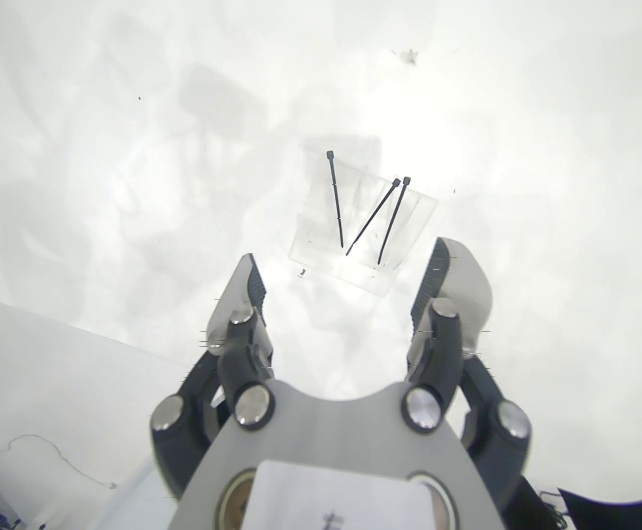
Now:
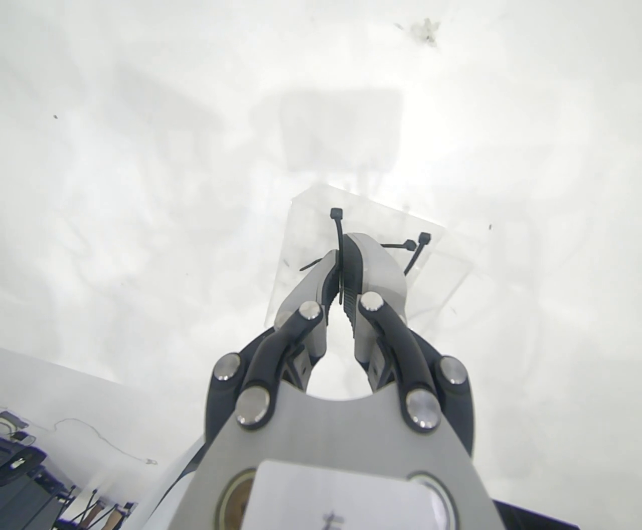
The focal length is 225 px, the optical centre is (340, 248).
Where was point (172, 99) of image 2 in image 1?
[233, 90]
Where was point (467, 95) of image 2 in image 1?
[436, 98]
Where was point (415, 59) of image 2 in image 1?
[403, 73]
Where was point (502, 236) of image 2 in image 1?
[463, 198]
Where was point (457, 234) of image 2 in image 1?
[432, 196]
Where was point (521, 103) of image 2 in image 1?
[470, 104]
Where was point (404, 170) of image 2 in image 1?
[395, 147]
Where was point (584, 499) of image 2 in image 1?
[548, 452]
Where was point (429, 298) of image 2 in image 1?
[413, 250]
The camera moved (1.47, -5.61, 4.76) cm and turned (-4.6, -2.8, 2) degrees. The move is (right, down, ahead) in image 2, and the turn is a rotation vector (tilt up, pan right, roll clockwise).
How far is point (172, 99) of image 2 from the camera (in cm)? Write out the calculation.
In image 1: (233, 90)
Lens distortion: small
Corrected for the turn = (233, 90) rotated by (4.6, 2.8, -2) degrees = (234, 69)
Shift in x = 234 - 172 = 62 px
Pixels from centre = 234 - 340 = -106 px
Depth = (focal length × move right - pixels from centre × move ahead) / shift = (225 × 1.47 - (-106) × 4.76) / 62 = (330.75 - (-504.56)) / 62 = 835.31 / 62 = 13.5 cm
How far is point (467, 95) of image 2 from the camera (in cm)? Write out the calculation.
In image 1: (436, 98)
Lens distortion: small
Corrected for the turn = (436, 98) rotated by (4.6, 2.8, -2) degrees = (450, 63)
Shift in y = 63 - 95 = -32 px
Pixels from centre = 63 - 248 = -185 px
Depth = (focal length × move down - pixels from centre × move ahead) / shift = (225 × (-5.61) - (-185) × 4.76) / (-32) = (-1262.25 - (-880.6)) / (-32) = -381.65 / (-32) = 11.9 cm
